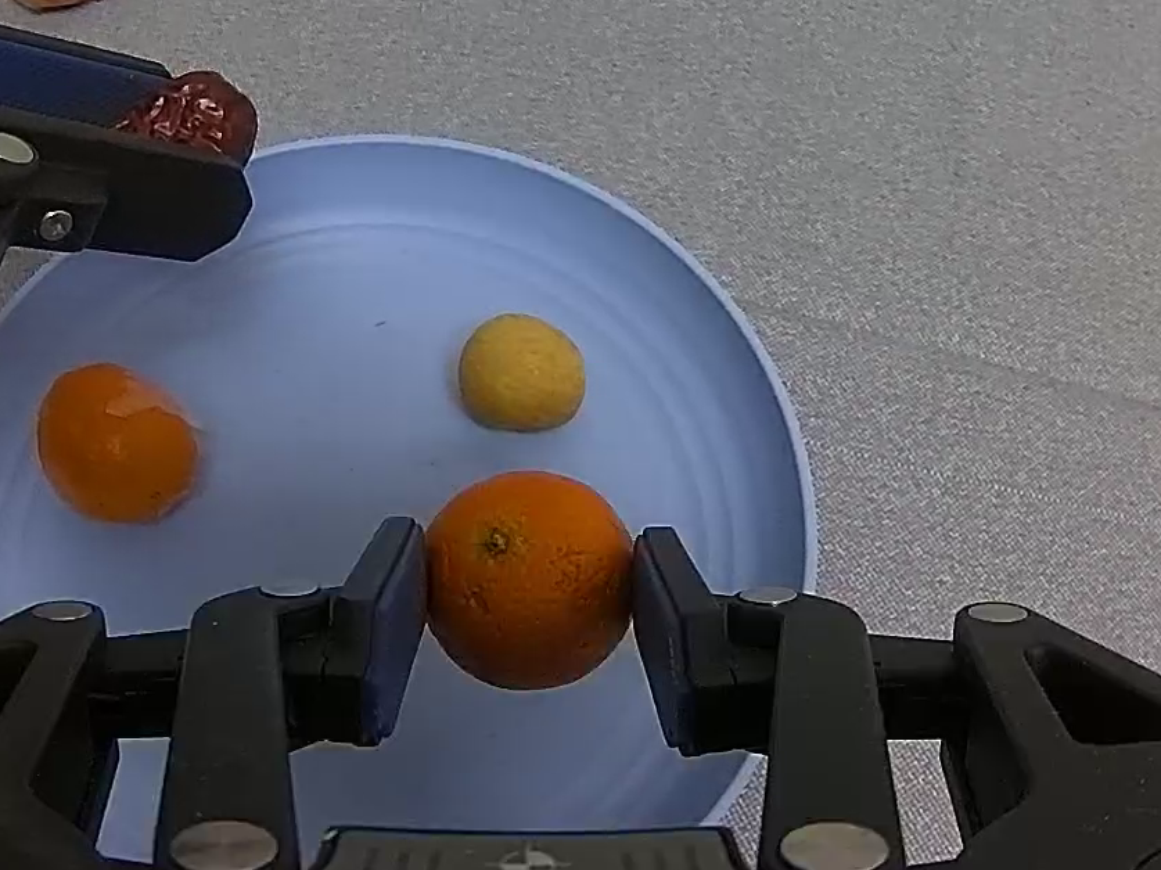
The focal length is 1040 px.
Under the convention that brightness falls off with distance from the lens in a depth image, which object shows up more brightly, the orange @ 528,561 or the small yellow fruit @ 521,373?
the orange

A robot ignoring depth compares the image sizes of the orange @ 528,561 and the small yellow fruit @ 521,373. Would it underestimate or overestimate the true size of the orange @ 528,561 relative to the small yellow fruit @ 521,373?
overestimate

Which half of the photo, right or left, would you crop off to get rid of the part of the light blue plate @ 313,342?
left

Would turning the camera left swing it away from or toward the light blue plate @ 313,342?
toward

